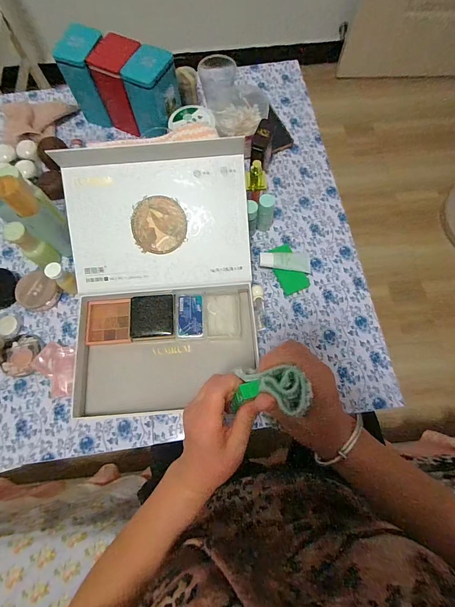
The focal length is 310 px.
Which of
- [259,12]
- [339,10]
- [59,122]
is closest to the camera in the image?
[59,122]

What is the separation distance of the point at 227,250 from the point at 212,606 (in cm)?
41.2

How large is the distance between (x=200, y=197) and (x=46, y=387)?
0.394 m

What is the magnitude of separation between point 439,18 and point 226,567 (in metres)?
1.939

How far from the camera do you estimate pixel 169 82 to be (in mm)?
570

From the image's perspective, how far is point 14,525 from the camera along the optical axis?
1.743 ft

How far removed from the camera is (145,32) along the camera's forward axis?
1.683 metres

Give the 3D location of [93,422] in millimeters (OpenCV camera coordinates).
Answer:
(-211, 187, 483)

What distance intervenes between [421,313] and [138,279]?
3.733ft

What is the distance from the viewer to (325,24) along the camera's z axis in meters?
1.520

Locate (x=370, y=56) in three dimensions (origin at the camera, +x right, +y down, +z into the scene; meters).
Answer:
(0.702, -1.205, 1.505)

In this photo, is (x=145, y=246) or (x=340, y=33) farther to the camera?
(x=340, y=33)

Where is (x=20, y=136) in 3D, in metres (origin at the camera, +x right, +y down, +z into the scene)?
(-0.429, -0.346, 0.637)

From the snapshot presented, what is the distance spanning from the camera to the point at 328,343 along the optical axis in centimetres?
51.9

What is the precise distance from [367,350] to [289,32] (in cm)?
191.8

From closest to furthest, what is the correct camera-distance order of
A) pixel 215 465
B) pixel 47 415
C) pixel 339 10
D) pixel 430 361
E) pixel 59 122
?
1. pixel 215 465
2. pixel 47 415
3. pixel 59 122
4. pixel 430 361
5. pixel 339 10

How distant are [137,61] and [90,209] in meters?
0.291

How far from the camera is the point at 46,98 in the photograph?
703mm

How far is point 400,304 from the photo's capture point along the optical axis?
123.6 cm

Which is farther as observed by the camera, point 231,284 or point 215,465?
point 231,284

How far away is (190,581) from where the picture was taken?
21.8cm

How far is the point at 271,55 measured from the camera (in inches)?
70.68

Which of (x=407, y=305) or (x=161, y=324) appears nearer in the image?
(x=161, y=324)
